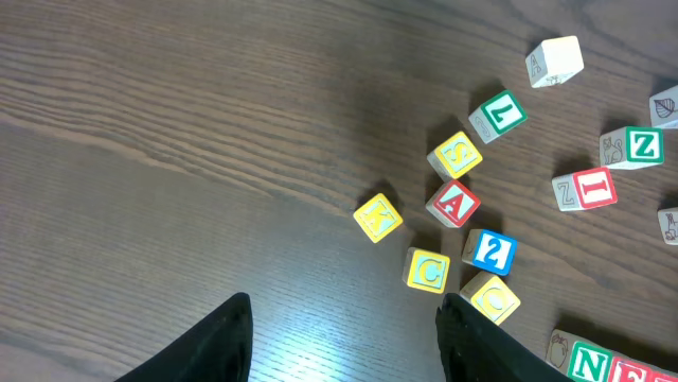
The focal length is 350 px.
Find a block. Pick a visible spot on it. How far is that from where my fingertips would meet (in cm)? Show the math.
Where the fingertips would meet: pixel (337, 313), depth ≈ 9.5 cm
Block: pixel (554, 62), depth ≈ 28.6 cm
Ahead = object depth - fingertip depth = 28.6 - 9.5 = 19.1 cm
Right of the fingertips ≈ 18.0 cm
Down from the fingertips ≈ -14.2 cm
Distance = √(ahead² + right² + down²) = √(19.1² + 18.0² + (-14.2)²) = 29.8 cm
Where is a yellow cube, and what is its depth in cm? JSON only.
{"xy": [485, 292], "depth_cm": 27.1}
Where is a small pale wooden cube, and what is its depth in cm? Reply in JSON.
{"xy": [662, 104], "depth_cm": 29.8}
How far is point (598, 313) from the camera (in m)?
0.295
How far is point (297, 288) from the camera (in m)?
0.305
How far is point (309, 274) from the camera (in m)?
0.306
